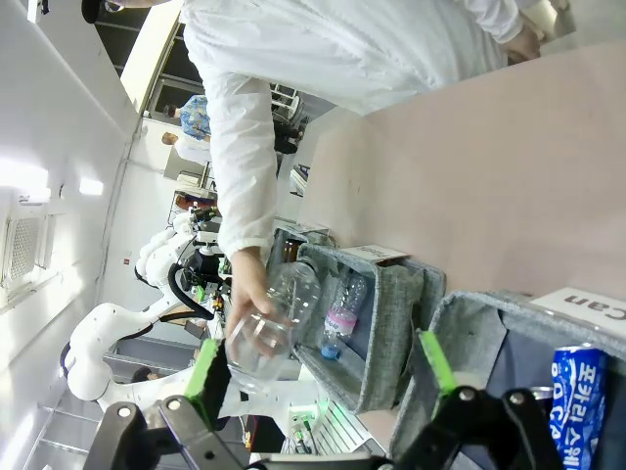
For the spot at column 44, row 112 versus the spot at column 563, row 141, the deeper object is the spot at column 44, row 112.
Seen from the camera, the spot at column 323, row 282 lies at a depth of 0.71 m.
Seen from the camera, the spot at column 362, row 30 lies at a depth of 0.53 m.
